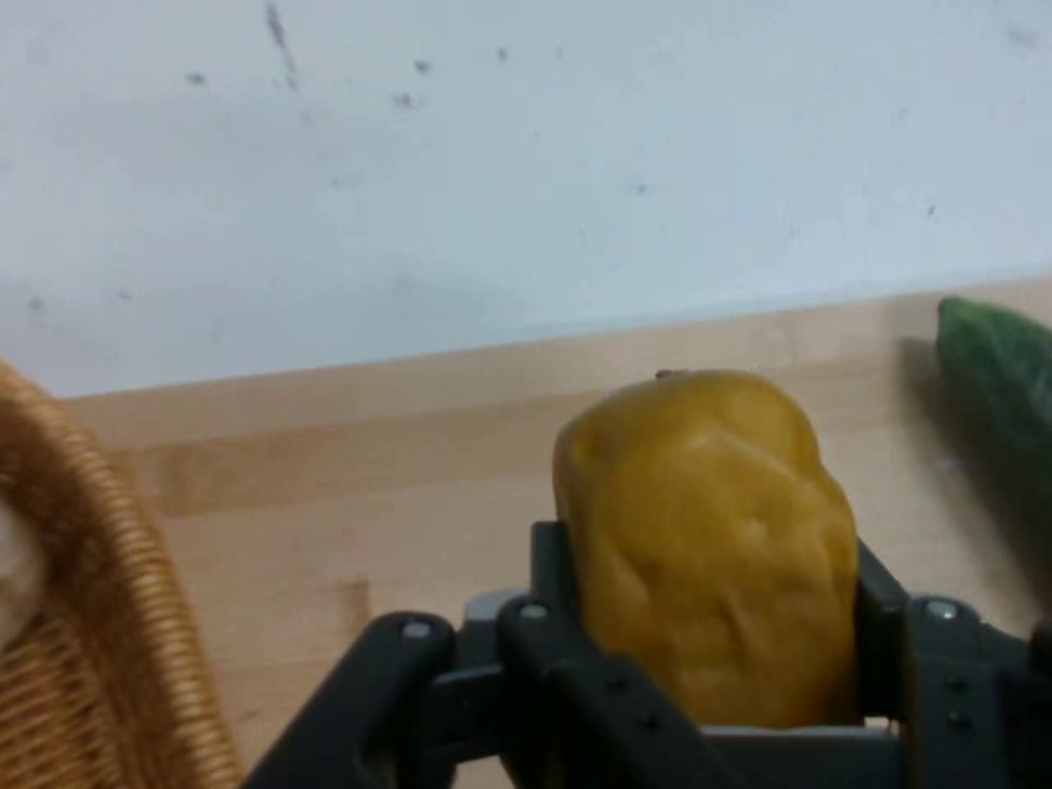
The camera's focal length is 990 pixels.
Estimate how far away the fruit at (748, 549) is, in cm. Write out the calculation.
Actual size ≈ 4.2 cm
Opposite edges: (574, 563), (858, 541)
Apparent size = sqrt((858 - 574)^2 + (563 - 541)^2) = 285 px
Distance = focal length * actual size / apparent size = 990 * 4.2 / 285 = 14.6 cm
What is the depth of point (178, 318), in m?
0.34
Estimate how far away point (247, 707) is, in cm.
28.7
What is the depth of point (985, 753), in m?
0.10
